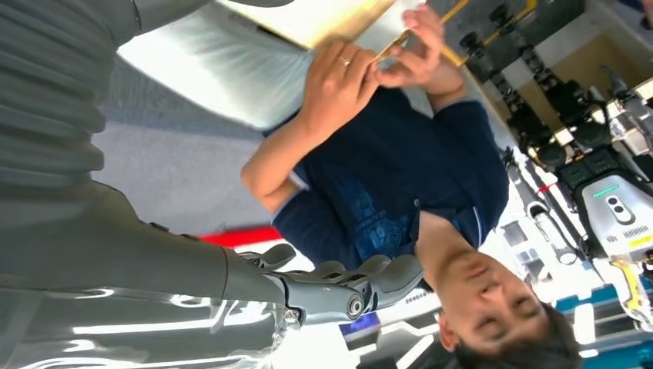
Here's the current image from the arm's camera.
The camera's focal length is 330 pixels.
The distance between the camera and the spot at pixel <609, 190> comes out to 1.56 meters.
